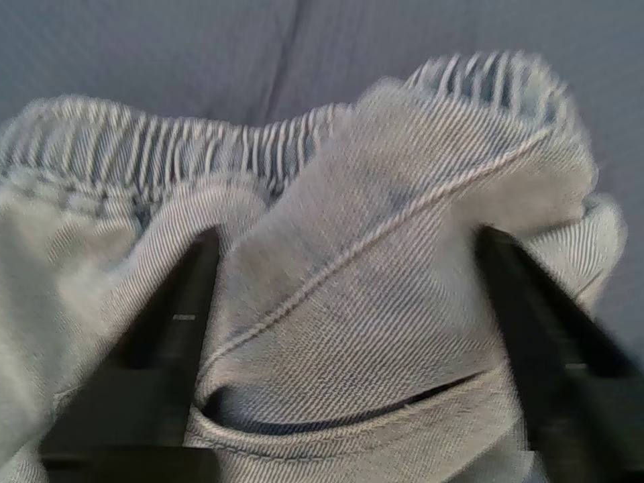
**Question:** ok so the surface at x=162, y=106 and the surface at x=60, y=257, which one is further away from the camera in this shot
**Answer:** The surface at x=162, y=106

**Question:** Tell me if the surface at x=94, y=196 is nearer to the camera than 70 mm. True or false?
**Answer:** False

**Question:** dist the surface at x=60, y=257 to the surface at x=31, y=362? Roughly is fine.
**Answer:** Roughly 38 mm

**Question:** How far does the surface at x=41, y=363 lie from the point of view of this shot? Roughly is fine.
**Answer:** Roughly 152 mm

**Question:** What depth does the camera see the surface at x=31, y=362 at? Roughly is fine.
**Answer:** Roughly 152 mm

